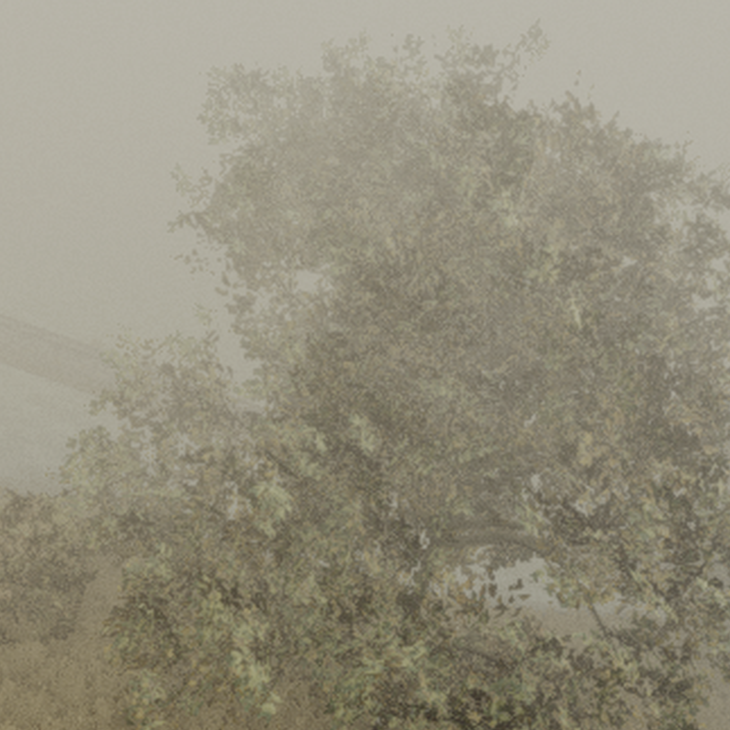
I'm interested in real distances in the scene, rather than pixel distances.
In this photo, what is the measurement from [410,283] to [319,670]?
8508 mm

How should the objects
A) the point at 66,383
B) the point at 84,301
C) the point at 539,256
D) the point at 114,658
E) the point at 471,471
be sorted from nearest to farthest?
the point at 539,256 < the point at 114,658 < the point at 471,471 < the point at 66,383 < the point at 84,301

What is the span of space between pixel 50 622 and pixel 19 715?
8.14 ft

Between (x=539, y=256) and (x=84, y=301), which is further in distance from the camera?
(x=84, y=301)

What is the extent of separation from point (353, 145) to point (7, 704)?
12692 millimetres

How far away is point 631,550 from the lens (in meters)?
12.4

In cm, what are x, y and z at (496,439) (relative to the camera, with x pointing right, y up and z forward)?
(289, -149, 1547)

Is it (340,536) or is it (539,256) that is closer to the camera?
(539,256)

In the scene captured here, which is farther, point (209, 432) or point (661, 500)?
point (209, 432)

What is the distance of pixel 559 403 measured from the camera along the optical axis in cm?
1378

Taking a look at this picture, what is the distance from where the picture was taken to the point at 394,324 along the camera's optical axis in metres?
14.4

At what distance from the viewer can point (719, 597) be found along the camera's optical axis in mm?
11479

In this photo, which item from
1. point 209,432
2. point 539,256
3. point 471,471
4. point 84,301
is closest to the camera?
point 539,256

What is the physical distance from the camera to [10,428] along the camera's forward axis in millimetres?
30229

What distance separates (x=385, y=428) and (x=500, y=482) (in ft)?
8.59

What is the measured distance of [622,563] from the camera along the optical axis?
13882mm

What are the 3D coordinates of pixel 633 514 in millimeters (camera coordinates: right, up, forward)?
(4553, -2429, 11990)

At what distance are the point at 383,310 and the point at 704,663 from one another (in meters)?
22.9

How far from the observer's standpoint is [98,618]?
1995 cm
